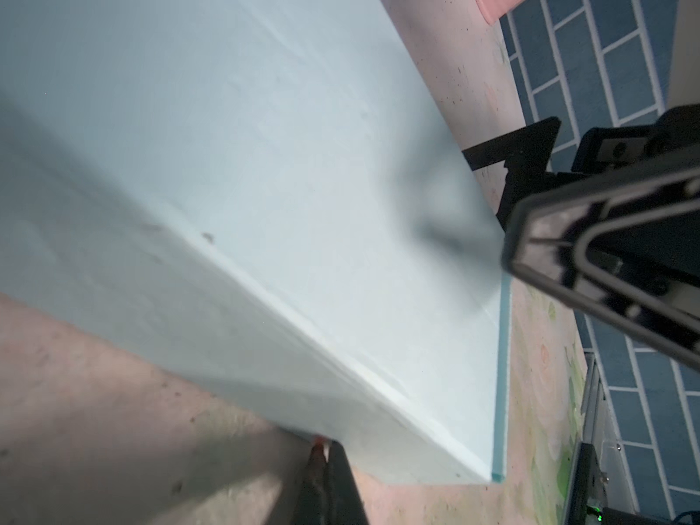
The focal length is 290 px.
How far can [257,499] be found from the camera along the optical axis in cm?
7.7

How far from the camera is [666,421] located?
1.645 feet

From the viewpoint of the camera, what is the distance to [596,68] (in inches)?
18.79

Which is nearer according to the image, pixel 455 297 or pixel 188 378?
pixel 188 378

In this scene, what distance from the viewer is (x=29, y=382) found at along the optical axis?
0.051 metres

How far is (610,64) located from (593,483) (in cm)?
50.7

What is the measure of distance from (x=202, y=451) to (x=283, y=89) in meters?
0.083

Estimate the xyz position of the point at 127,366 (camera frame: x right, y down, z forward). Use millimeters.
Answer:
(-52, 23, 63)

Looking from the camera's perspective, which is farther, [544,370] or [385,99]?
[544,370]

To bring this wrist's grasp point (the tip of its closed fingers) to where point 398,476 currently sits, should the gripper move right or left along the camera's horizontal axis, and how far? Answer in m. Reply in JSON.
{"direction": "right", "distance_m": 0.026}

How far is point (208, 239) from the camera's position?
43mm

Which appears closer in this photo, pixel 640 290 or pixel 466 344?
pixel 640 290

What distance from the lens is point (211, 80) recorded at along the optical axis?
0.164 ft

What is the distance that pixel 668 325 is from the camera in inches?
2.91

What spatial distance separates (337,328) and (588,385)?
567 millimetres

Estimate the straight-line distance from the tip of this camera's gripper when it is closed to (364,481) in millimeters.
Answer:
30

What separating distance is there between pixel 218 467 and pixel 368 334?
0.053 metres

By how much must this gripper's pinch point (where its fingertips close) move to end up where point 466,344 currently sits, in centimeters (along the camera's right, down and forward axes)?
(4.7, -3.2, 1.0)

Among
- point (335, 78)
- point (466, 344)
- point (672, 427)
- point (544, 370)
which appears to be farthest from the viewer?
point (672, 427)

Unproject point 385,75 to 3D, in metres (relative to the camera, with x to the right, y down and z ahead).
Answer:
(0.010, -0.054, 0.098)

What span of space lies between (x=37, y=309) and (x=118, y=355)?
0.057 ft

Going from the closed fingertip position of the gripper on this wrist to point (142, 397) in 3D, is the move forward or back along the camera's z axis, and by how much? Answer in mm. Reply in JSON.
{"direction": "back", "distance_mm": 25}

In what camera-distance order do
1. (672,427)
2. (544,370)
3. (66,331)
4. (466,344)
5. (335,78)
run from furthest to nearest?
1. (672,427)
2. (544,370)
3. (466,344)
4. (335,78)
5. (66,331)

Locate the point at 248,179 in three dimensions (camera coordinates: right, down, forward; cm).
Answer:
(-1.8, -1.3, 5.1)

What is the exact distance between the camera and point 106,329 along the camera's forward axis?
5.8 cm

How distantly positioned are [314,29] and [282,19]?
0.034ft

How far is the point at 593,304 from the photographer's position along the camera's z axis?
0.074m
